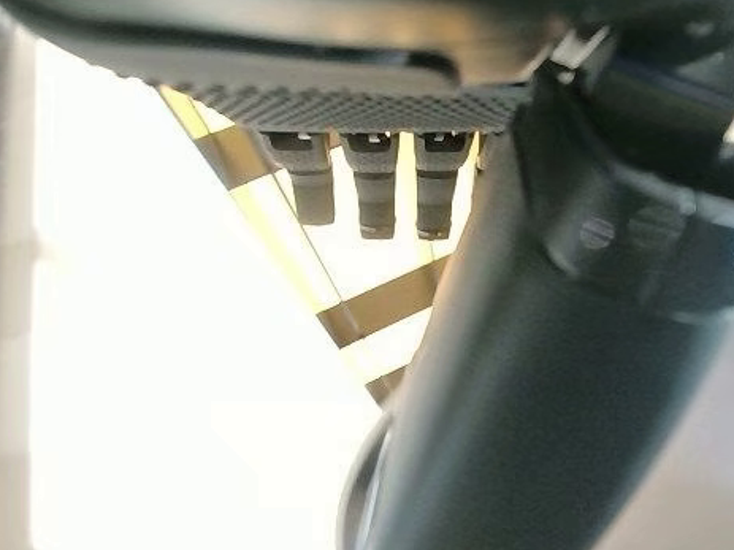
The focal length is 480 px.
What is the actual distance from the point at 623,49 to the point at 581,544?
0.070 m

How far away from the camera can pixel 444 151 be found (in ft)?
0.416

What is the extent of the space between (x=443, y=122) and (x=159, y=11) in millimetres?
44

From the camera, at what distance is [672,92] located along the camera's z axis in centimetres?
4.9

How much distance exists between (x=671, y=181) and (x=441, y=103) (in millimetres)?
34

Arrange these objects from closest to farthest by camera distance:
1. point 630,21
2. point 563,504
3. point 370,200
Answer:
point 630,21 < point 563,504 < point 370,200

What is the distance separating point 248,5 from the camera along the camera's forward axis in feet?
0.153

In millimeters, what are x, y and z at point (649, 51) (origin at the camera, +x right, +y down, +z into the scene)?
(30, -24, 48)

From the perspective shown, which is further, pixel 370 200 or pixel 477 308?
pixel 370 200

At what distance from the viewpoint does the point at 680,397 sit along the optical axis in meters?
0.059

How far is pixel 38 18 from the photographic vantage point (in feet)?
0.172

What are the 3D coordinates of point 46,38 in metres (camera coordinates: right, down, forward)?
(-0.033, -0.025, 0.056)

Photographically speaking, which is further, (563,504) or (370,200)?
(370,200)

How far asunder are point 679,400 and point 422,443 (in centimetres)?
3.7

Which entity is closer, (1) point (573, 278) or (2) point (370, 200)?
(1) point (573, 278)

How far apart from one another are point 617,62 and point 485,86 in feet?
0.055

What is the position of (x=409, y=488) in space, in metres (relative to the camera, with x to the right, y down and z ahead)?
(0.007, 0.035, 0.078)

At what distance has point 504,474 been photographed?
0.226ft

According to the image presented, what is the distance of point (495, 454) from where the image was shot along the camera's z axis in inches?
2.66

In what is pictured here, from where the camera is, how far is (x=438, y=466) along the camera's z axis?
0.073 metres

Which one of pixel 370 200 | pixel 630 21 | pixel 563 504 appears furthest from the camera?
pixel 370 200

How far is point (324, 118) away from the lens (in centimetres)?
7.7
